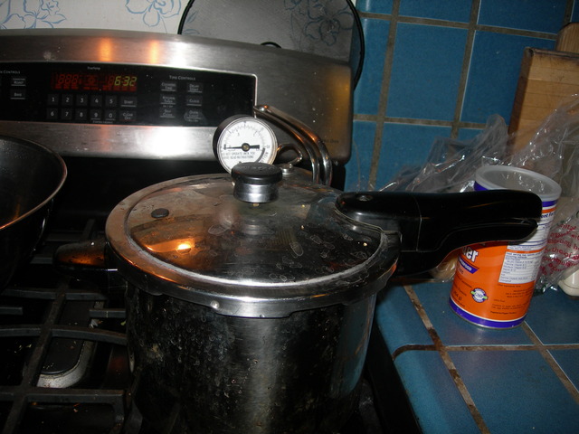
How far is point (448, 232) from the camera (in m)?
0.552
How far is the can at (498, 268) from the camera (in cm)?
82.2
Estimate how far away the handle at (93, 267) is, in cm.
49.0
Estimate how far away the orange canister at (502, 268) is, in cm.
82.2
